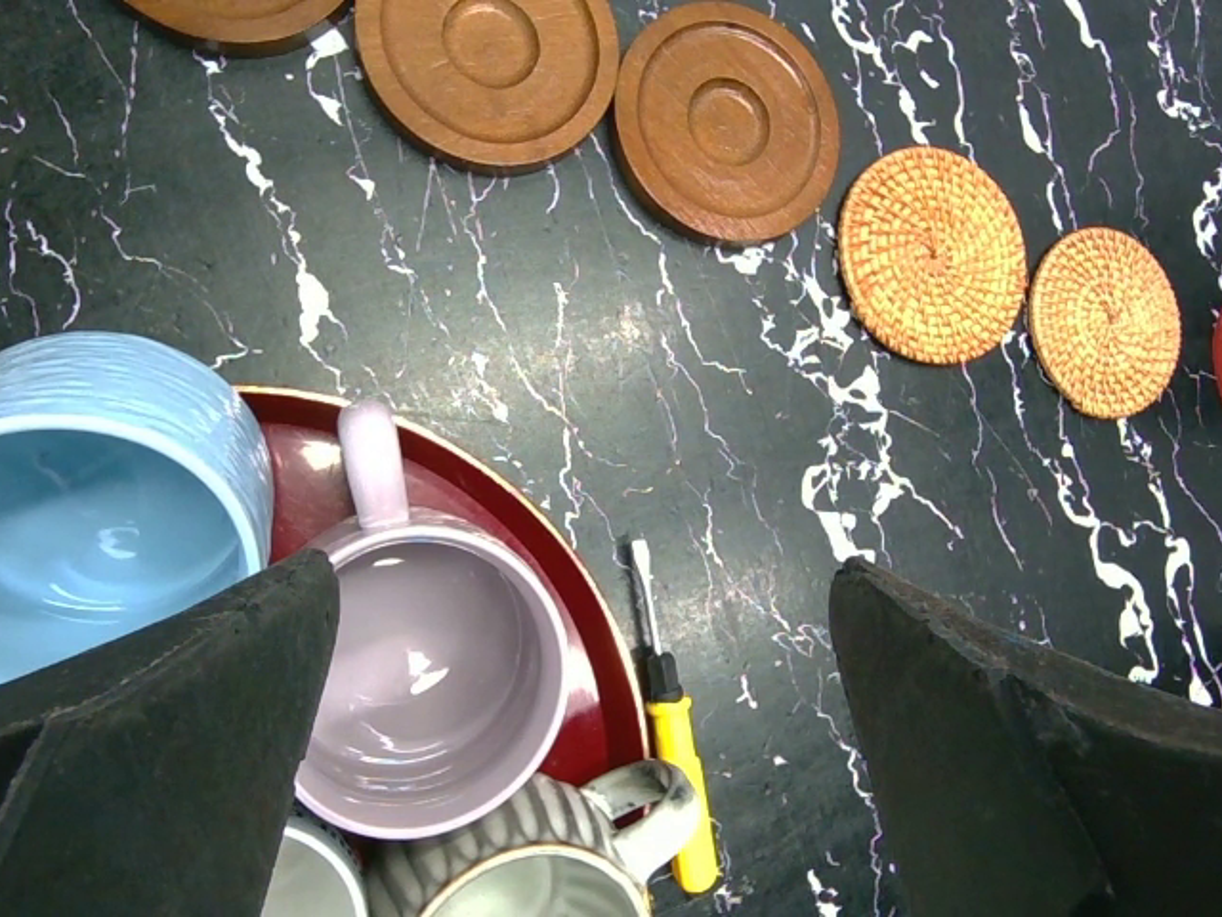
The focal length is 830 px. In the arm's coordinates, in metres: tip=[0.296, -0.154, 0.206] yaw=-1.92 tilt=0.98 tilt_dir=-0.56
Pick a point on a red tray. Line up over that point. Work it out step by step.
Red tray: at (455, 486)
Spot straight below the gripper: (484, 550)
Gap right in the picture ≈ 0.001 m
Gap up in the picture ≈ 0.023 m
Picture right, in the arm's axes = (cos(yaw), sin(yaw)) = (cos(-1.92), sin(-1.92)) = (-0.342, -0.940)
Picture up, in the arm's axes = (-sin(yaw), cos(yaw)) = (0.940, -0.342)
Move = gap right × picture right + gap up × picture up = 0.001 × (-0.342, -0.940) + 0.023 × (0.940, -0.342) = (0.021, -0.009) m
Goal = tip + move = (0.296, -0.154) + (0.021, -0.009) = (0.317, -0.163) m
Length of the move = √(0.021² + (-0.009)²) = 0.023 m
Lined up to begin with (within 0.02 m)? 0.023 ≥ 0.02, so no
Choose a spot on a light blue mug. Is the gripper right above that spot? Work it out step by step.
Light blue mug: at (65, 511)
Spot straight below the gripper: (484, 550)
Gap right in the picture ≈ -0.130 m
Gap up in the picture ≈ 0.012 m
Picture right, in the arm's axes = (cos(yaw), sin(yaw)) = (cos(-1.92), sin(-1.92)) = (-0.342, -0.940)
Picture up, in the arm's axes = (-sin(yaw), cos(yaw)) = (0.940, -0.342)
Move = gap right × picture right + gap up × picture up = -0.130 × (-0.342, -0.940) + 0.012 × (0.940, -0.342) = (0.056, 0.118) m
Goal = tip + move = (0.296, -0.154) + (0.056, 0.118) = (0.352, -0.036) m
Length of the move = √(0.056² + 0.118²) = 0.131 m
Lined up (within 0.02 m)? 0.131 ≥ 0.02, so no
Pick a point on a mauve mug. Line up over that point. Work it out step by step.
Mauve mug: at (443, 696)
Spot straight below the gripper: (484, 550)
Gap right in the picture ≈ -0.006 m
Gap up in the picture ≈ -0.051 m
Picture right, in the arm's axes = (cos(yaw), sin(yaw)) = (cos(-1.92), sin(-1.92)) = (-0.342, -0.940)
Picture up, in the arm's axes = (-sin(yaw), cos(yaw)) = (0.940, -0.342)
Move = gap right × picture right + gap up × picture up = -0.006 × (-0.342, -0.940) + (-0.051) × (0.940, -0.342) = (-0.046, 0.023) m
Goal = tip + move = (0.296, -0.154) + (-0.046, 0.023) = (0.250, -0.131) m
Length of the move = √((-0.046)² + 0.023²) = 0.051 m
Lined up to begin with (within 0.02 m)? 0.051 ≥ 0.02, so no
